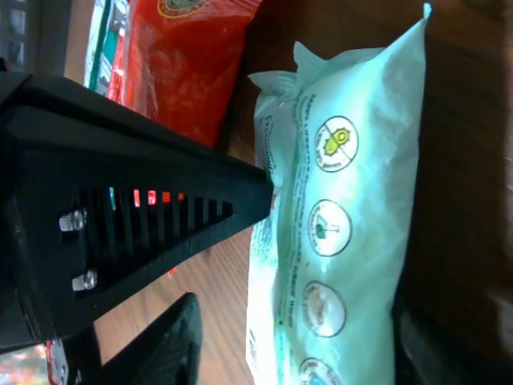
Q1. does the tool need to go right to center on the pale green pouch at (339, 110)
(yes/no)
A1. Yes

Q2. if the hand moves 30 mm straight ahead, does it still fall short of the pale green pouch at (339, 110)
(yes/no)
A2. No

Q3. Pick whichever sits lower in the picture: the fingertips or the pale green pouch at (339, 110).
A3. The fingertips

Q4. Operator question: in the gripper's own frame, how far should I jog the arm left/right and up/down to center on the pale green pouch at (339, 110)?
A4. Right: 14 mm, up: 54 mm

